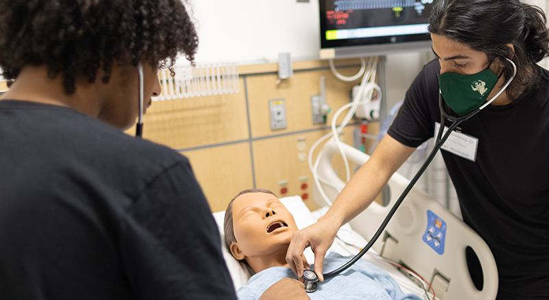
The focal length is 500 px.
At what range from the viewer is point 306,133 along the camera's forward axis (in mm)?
2435

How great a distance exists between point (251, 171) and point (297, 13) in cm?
80

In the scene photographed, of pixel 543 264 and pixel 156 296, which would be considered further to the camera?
pixel 543 264

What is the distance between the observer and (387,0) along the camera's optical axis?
2.32 m

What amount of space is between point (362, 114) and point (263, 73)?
22.2 inches

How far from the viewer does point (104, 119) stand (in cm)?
72

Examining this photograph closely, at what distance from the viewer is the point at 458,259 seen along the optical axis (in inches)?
56.7

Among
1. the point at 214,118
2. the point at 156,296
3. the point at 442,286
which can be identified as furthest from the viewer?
the point at 214,118

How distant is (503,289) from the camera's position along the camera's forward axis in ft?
4.60

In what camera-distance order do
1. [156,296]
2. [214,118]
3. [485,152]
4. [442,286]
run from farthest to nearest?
1. [214,118]
2. [442,286]
3. [485,152]
4. [156,296]

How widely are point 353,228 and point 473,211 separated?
60 centimetres

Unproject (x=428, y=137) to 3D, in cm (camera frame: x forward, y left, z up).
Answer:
(147, -47, 4)

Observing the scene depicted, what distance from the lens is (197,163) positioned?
2213 millimetres

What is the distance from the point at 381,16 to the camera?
7.63 feet

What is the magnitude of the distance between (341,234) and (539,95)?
0.96 m

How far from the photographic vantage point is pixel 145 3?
0.67 m

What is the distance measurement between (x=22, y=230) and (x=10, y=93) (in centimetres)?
19

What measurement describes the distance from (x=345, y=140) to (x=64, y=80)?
1988 mm

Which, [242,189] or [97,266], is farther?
[242,189]

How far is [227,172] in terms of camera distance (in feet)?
7.47

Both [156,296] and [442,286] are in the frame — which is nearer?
[156,296]

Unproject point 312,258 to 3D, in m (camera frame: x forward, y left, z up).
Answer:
(1.60, -0.12, -0.35)

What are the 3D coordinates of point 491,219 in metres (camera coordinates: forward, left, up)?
(1.36, -0.62, -0.20)
